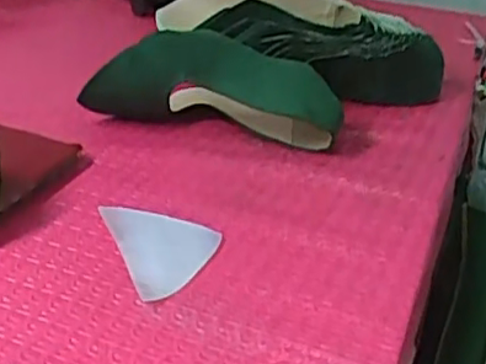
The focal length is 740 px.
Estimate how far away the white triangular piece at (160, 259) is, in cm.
58.0
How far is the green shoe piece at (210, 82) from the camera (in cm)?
71.8
